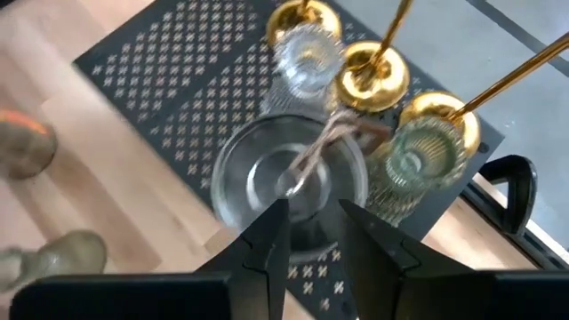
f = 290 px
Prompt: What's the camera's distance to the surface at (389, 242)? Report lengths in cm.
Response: Its depth is about 7.0 cm.

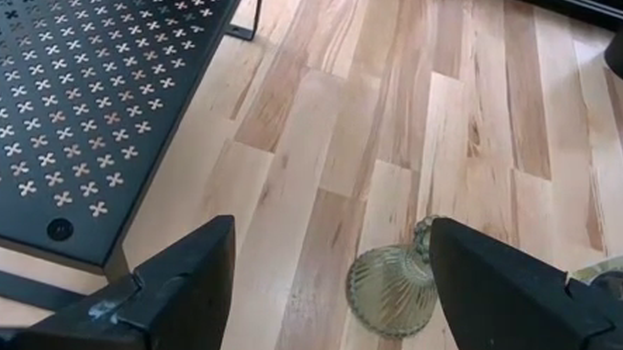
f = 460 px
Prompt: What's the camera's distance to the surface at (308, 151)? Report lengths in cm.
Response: Its depth is about 41.2 cm.

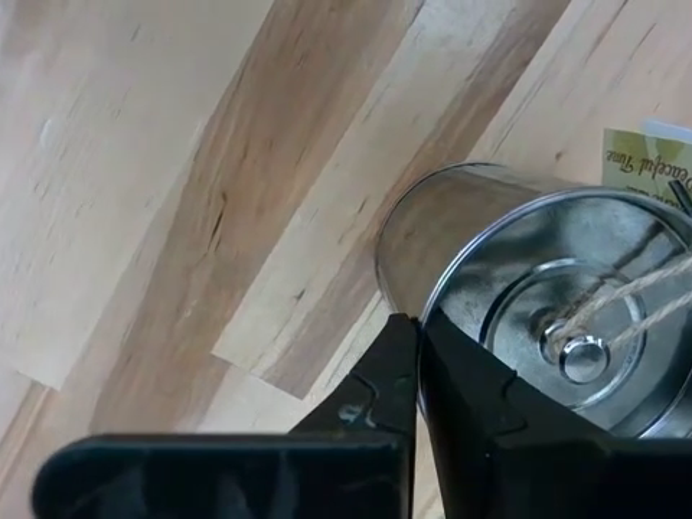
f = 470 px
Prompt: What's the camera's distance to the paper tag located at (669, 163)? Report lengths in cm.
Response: Its depth is about 11.9 cm.

